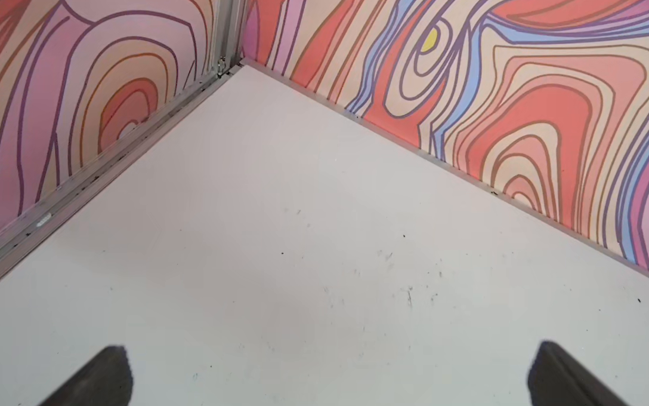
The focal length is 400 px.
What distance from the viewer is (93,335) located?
1.018ft

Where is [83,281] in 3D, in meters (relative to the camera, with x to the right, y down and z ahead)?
(-0.193, 0.056, 0.329)

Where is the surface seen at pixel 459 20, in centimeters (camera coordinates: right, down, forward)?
(16.6, -21.2, 47.2)

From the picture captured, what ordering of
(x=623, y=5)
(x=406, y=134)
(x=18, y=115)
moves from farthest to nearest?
1. (x=406, y=134)
2. (x=623, y=5)
3. (x=18, y=115)

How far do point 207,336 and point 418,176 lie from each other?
1.051 ft

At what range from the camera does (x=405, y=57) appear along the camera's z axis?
0.520 metres

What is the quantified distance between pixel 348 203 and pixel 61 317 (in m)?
0.283

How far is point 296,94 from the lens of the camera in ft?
1.821

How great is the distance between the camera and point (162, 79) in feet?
1.638

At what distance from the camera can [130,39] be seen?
0.406 m

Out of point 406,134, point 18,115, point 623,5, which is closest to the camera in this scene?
point 18,115

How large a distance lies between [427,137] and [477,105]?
81 mm

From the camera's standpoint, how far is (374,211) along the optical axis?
1.545ft

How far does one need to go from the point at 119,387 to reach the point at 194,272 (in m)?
0.275

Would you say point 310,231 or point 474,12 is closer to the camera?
point 310,231

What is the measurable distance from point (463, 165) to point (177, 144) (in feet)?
1.291

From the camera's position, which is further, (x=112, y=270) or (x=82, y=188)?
(x=82, y=188)

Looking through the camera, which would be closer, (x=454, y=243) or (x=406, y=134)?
(x=454, y=243)

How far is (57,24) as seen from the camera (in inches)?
12.44

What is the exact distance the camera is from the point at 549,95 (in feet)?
1.607

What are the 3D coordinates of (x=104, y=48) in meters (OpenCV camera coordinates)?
(-0.218, -0.143, 0.377)

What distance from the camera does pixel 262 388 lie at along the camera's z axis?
327mm

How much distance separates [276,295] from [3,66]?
0.278 metres
